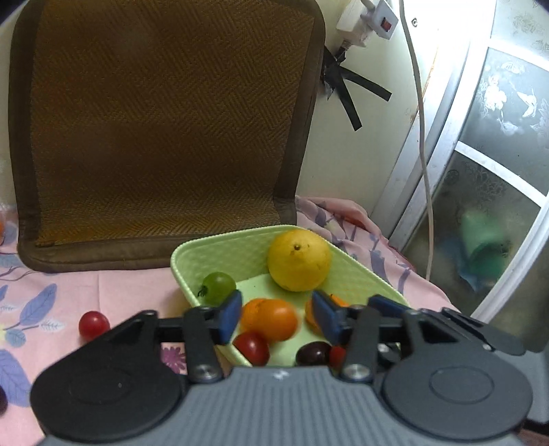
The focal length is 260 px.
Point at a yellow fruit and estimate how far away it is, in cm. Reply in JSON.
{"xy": [300, 256], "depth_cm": 23.4}
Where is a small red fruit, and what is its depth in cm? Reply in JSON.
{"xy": [94, 324], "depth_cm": 13.6}
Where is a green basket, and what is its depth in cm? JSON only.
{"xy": [239, 254], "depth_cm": 25.0}
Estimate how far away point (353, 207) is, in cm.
43.8
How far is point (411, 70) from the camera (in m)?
0.366
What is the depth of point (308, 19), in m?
0.227
